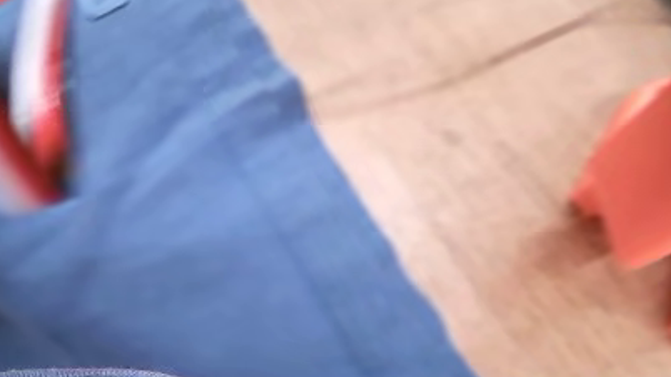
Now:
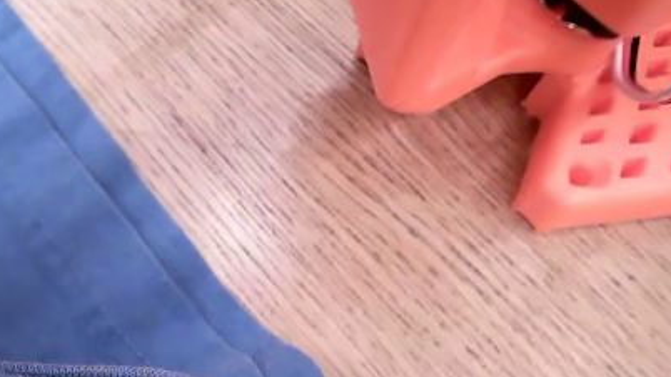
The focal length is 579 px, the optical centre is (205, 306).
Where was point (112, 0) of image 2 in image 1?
[393, 132]
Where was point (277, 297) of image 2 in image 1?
[496, 361]
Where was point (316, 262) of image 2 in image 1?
[526, 342]
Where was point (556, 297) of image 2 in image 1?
out of view
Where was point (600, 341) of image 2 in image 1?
out of view
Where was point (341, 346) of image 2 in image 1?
out of view
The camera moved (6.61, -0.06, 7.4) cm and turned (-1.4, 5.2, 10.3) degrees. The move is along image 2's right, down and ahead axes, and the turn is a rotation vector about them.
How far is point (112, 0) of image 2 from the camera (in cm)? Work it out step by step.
Same point in image 1: (393, 132)
Lens distortion: small
With the camera's turn undone = (393, 132) rotated by (1.4, -5.2, -10.3) degrees = (303, 95)
Shift in x = 303 − 112 = 191 px
Pixels from centre = 303 − 205 = 98 px
Depth = (focal length × move right − pixels from centre × move ahead) ÷ shift = (579 × 6.61 − 98 × 7.4) ÷ 191 = (3827.19 − 725.2) ÷ 191 = 3101.99 ÷ 191 = 16.2 cm
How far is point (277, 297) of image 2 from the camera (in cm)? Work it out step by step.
Same point in image 1: (496, 361)
Lens distortion: small
With the camera's turn undone = (496, 361) rotated by (1.4, -5.2, -10.3) degrees = (436, 299)
Shift in x = 436 − 277 = 159 px
Pixels from centre = 436 − 205 = 231 px
Depth = (focal length × move right − pixels from centre × move ahead) ÷ shift = (579 × 6.61 − 231 × 7.4) ÷ 159 = (3827.19 − 1709.4) ÷ 159 = 2117.79 ÷ 159 = 13.3 cm
